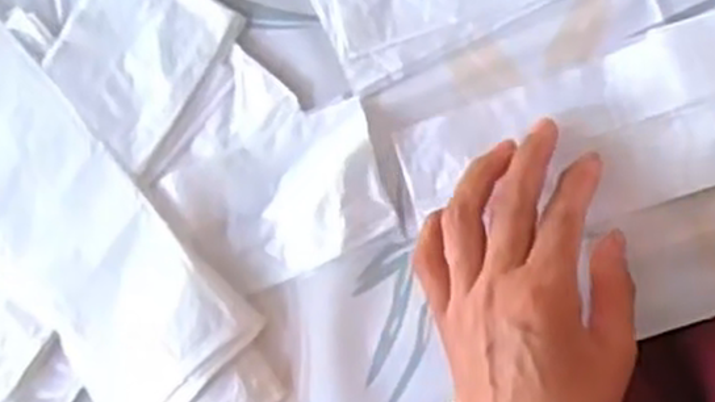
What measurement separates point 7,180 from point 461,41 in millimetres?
261

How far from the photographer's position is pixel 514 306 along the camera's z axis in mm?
437

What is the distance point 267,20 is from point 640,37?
0.195 metres

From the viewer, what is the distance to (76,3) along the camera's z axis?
58.4cm

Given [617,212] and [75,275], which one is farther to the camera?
[75,275]

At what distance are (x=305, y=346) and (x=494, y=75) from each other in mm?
173

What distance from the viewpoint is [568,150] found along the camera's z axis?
1.642ft

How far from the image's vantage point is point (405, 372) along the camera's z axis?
1.755 feet

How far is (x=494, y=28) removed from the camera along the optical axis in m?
0.520

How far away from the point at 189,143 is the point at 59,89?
7.8 centimetres

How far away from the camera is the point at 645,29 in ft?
1.610

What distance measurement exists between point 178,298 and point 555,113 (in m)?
0.218

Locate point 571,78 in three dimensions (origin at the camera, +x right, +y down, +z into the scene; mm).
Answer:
(106, -61, 504)

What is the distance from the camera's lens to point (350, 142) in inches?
20.82

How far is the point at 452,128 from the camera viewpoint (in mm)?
531

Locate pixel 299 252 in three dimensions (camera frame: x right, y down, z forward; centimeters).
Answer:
(-3.0, 2.7, 54.2)

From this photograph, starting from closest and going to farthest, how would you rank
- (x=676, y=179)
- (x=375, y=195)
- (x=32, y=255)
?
(x=676, y=179) < (x=375, y=195) < (x=32, y=255)

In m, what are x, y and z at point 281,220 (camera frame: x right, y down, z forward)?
(-0.039, 0.010, 0.546)

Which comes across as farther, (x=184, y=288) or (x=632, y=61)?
(x=184, y=288)

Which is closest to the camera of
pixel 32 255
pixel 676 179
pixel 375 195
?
pixel 676 179

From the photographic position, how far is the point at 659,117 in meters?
0.487

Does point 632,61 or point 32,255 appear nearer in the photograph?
point 632,61

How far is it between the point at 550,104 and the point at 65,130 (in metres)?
0.262
